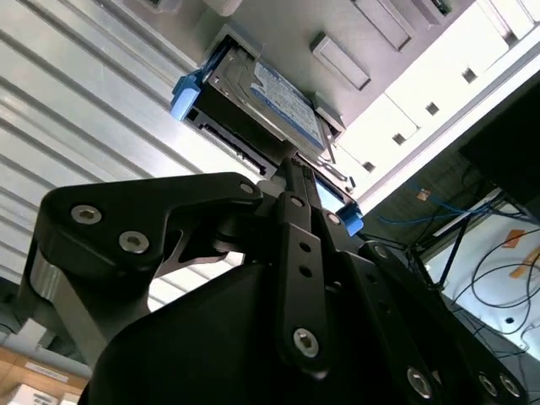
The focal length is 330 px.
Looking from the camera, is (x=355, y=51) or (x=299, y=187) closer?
(x=299, y=187)

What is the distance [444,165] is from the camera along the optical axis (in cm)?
124.8

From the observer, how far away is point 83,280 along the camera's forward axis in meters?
0.072

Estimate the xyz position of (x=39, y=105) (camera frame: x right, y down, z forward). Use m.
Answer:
(-0.219, -0.090, 0.314)

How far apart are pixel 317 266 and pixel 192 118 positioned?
0.104 m

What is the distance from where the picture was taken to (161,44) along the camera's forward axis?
0.285m

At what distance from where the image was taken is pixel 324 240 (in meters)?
0.114

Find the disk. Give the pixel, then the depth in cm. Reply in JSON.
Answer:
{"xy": [271, 92], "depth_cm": 21.3}

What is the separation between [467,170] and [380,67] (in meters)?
1.174

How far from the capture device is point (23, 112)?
317mm

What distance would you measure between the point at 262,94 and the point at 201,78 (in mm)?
45

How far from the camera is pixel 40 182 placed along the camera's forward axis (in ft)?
1.175

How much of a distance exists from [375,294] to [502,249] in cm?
151.9

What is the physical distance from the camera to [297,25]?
0.269 m

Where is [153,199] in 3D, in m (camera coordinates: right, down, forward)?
(-0.031, 0.000, 0.089)

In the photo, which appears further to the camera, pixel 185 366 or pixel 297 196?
pixel 297 196

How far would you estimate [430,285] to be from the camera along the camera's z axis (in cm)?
110.2

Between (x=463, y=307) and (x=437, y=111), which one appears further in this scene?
(x=463, y=307)
